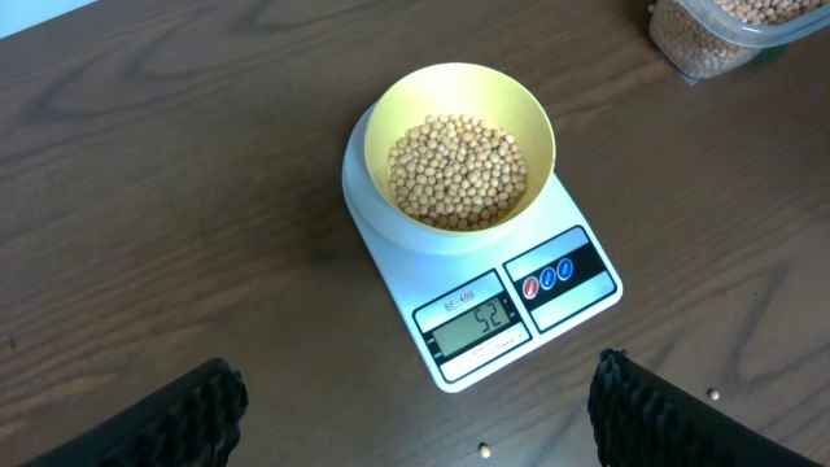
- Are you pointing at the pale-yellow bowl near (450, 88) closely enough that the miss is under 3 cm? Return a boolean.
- False
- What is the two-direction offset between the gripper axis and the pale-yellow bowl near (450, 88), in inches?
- Right by 0.9 in / up by 1.4 in.
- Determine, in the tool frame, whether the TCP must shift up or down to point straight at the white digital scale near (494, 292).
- Down.
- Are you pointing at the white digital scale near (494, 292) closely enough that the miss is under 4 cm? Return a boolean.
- False
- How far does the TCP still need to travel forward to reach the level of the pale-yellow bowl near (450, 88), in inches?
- 9.3 in.
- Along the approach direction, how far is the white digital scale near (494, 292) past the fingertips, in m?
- 0.178 m.
